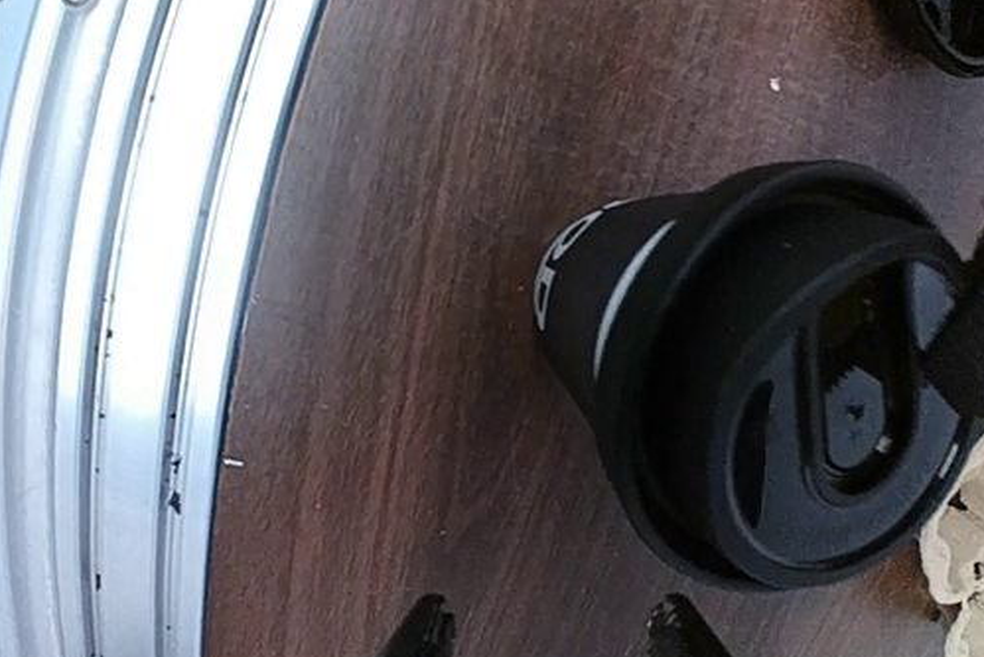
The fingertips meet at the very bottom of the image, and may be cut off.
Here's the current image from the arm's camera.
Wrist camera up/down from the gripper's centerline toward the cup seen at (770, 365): up
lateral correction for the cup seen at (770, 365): right
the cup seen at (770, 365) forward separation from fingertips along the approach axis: 22 mm
